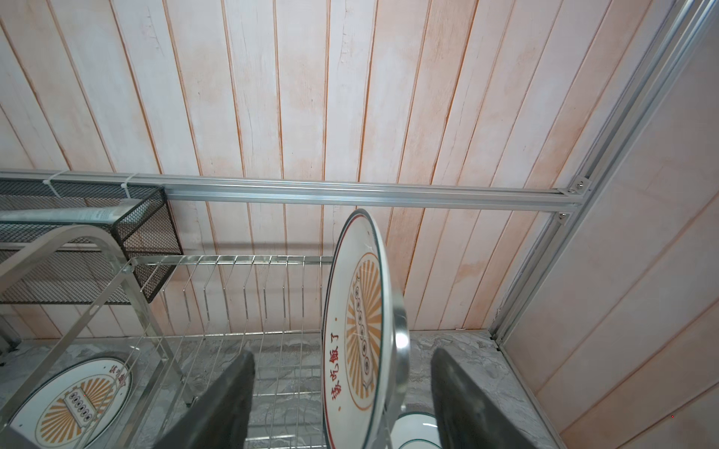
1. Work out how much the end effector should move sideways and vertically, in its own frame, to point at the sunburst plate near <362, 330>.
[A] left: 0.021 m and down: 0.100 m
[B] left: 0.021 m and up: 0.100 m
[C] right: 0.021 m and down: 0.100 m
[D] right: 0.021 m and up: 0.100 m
[C] right: 0.021 m and down: 0.100 m
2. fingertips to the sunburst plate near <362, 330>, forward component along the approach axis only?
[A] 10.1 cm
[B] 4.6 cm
[A] 10.1 cm
